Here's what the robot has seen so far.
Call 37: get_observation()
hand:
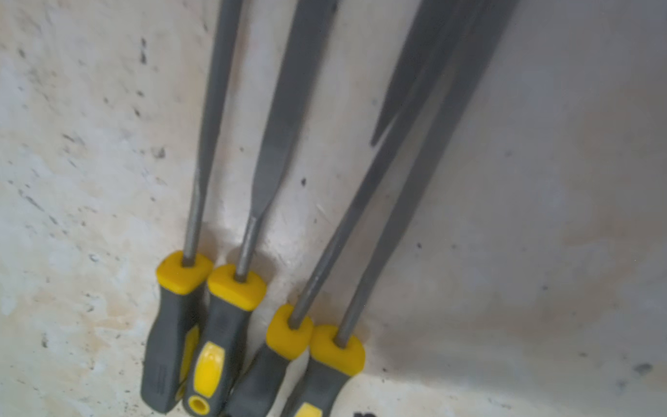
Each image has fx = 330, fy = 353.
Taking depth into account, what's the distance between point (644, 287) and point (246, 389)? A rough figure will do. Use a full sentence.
The segment joining point (644, 287) and point (246, 389) has a length of 0.11 m.
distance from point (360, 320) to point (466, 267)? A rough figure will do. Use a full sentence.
The vector from point (360, 320) to point (466, 267) has a length of 0.03 m.
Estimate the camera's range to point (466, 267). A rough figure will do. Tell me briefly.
Point (466, 267) has a depth from the camera of 0.09 m.
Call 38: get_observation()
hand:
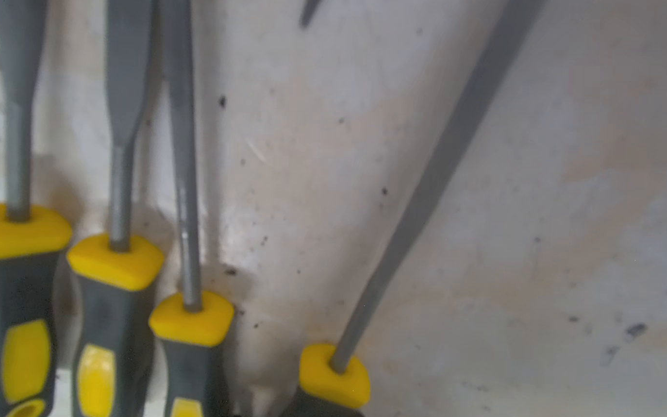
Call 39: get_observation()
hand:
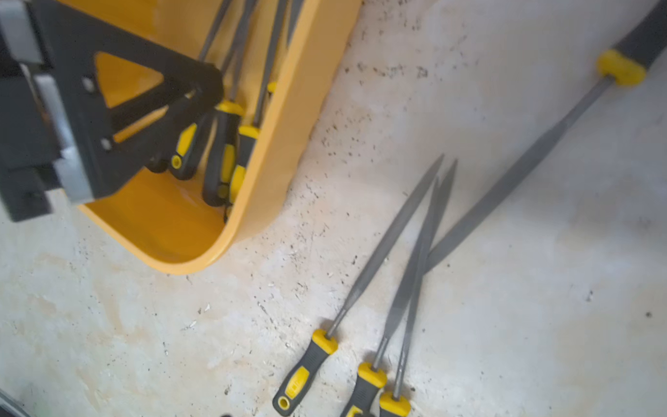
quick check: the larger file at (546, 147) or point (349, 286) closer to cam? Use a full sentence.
Depth-wise, of the larger file at (546, 147) and point (349, 286), the nearer is the larger file at (546, 147).
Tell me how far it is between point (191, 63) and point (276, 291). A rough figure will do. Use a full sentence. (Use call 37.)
The vector from point (191, 63) to point (276, 291) has a length of 0.06 m.
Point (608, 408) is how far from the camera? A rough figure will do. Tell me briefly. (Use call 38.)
The depth of point (608, 408) is 0.09 m.
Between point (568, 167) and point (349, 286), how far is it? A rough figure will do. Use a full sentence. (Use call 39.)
Point (568, 167) lies at a distance from point (349, 286) of about 0.12 m.
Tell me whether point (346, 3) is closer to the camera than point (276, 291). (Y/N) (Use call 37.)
Y
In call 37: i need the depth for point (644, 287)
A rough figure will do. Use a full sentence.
The distance between the camera and point (644, 287) comes out to 0.08 m.
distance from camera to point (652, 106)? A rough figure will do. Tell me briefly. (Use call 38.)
The picture puts point (652, 106) at a depth of 0.06 m.
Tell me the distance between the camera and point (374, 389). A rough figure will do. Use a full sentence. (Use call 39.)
The estimated depth of point (374, 389) from the camera is 0.18 m.
